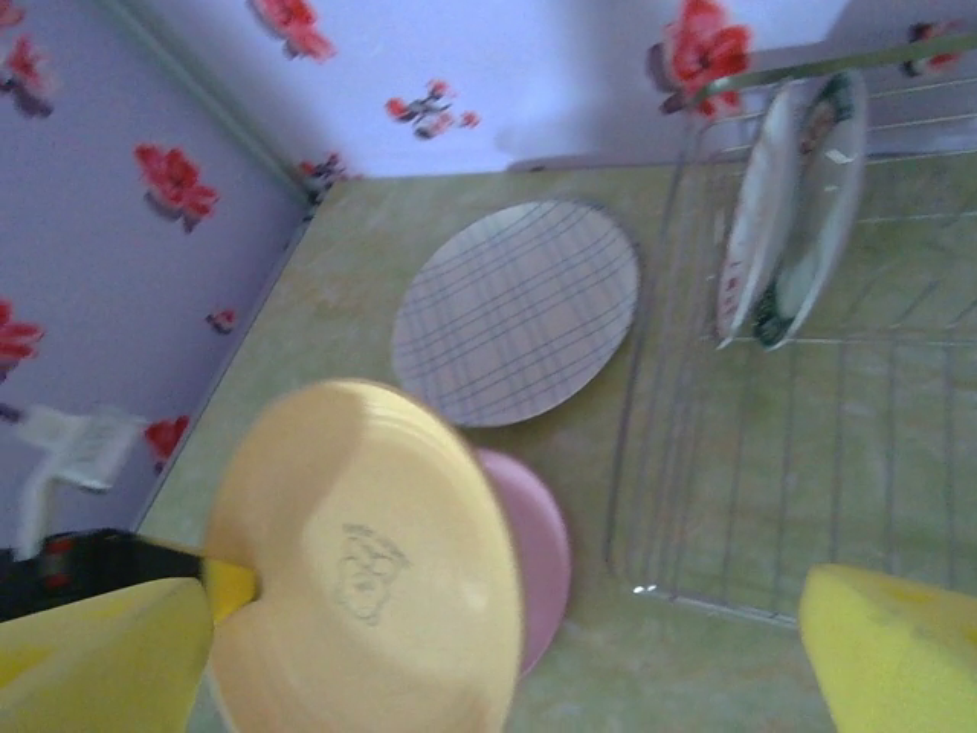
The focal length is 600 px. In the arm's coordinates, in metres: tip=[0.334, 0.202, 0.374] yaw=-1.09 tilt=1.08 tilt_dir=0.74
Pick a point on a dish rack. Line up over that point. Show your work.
Dish rack: pixel (764, 458)
Where the gripper would land: (752, 713)
Offset right in the picture ~ 0.046 m
Offset up in the picture ~ 0.159 m
Picture right, in the arm's axes = (cos(yaw), sin(yaw)) = (cos(-1.09), sin(-1.09)) = (0.462, -0.887)
Picture up, in the arm's axes = (-sin(yaw), cos(yaw)) = (0.887, 0.462)
Move = offset right * picture right + offset up * picture up = 0.046 * (0.462, -0.887) + 0.159 * (0.887, 0.462) = (0.162, 0.033) m
Goal = tip + move = (0.334, 0.202) + (0.162, 0.033) = (0.496, 0.235) m
Distance to move = sqrt(0.162**2 + 0.033**2) = 0.165 m
Lined up to begin with (within 0.02 m)? 0.165 >= 0.02, so no
